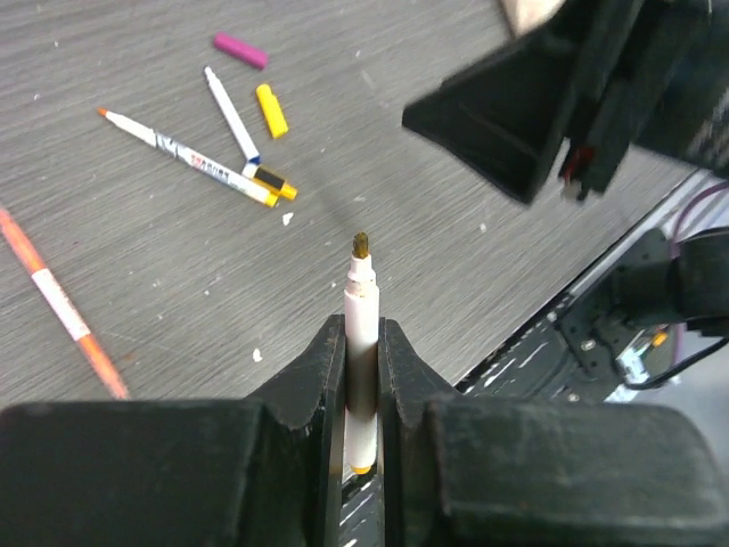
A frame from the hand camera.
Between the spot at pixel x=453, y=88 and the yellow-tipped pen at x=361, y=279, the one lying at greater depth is the spot at pixel x=453, y=88.
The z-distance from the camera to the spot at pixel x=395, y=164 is 39.4 cm.
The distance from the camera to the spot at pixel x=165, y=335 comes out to 30.2 cm.
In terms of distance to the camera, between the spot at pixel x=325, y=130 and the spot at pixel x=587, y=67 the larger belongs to the spot at pixel x=325, y=130.
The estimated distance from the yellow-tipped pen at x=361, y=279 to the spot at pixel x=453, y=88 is 12.4 cm.
